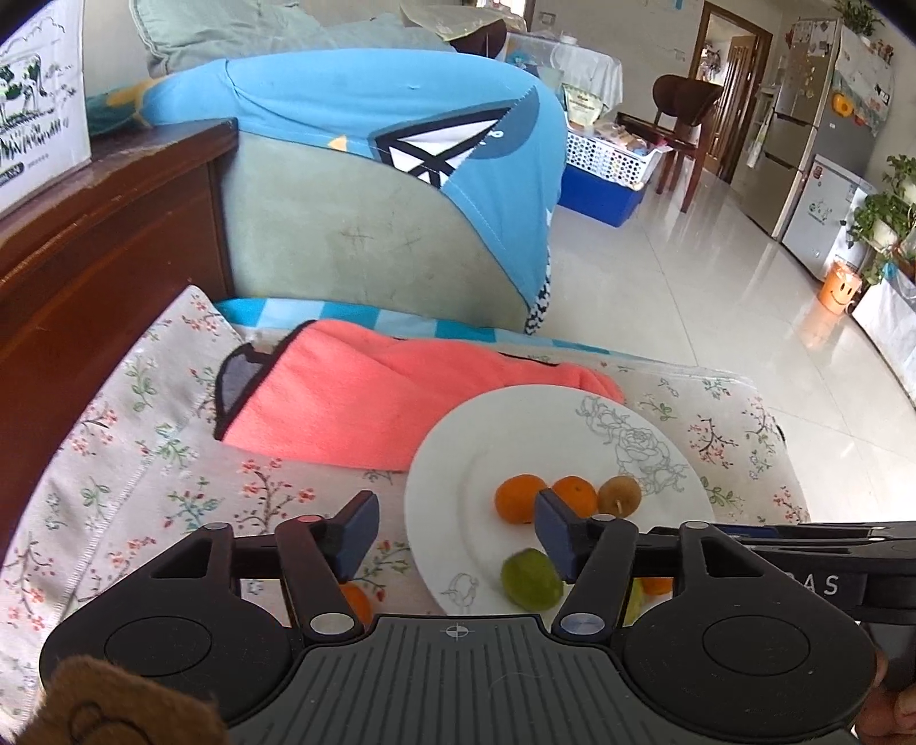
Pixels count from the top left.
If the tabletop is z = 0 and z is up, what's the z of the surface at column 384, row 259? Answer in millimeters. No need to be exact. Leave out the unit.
48

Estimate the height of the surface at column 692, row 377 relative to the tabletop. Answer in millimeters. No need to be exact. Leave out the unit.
0

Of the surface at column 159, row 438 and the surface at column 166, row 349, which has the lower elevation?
surface at column 159, row 438

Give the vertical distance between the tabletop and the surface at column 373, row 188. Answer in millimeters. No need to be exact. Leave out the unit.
118

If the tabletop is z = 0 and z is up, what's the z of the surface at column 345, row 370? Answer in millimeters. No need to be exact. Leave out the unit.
33

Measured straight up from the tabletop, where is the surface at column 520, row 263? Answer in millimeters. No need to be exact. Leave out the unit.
66

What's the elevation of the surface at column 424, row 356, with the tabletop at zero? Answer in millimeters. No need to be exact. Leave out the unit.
27

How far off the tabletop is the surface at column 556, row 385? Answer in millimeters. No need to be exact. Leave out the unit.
16

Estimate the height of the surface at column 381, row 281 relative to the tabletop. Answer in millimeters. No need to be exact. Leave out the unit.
24

